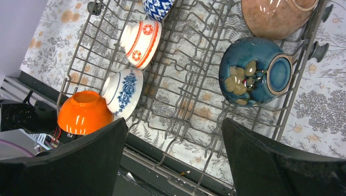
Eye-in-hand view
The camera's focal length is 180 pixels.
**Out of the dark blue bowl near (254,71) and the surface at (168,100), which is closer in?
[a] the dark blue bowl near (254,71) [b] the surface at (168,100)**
[a]

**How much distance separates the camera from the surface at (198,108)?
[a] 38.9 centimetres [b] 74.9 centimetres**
[a]

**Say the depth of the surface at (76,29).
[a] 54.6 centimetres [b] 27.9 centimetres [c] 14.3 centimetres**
[a]

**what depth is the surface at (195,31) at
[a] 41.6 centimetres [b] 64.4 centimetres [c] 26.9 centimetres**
[a]

